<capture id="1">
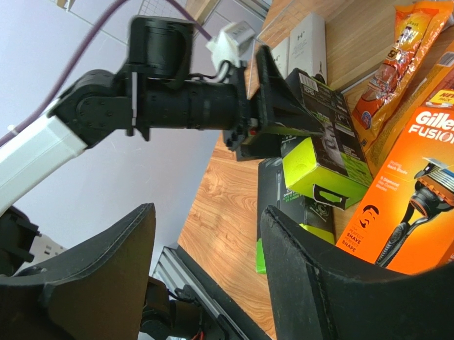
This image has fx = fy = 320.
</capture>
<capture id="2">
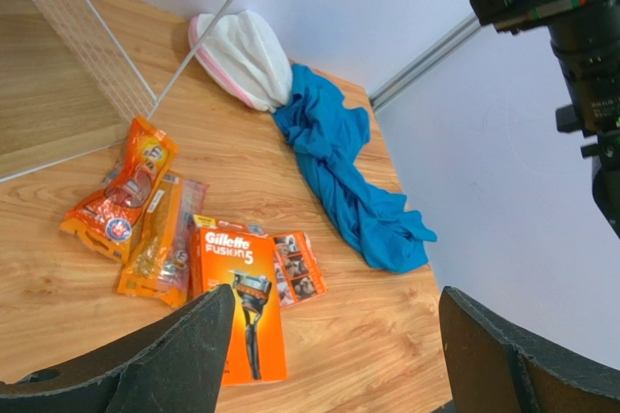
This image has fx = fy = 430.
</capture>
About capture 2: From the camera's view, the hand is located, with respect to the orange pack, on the right.
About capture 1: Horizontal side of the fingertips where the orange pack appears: right
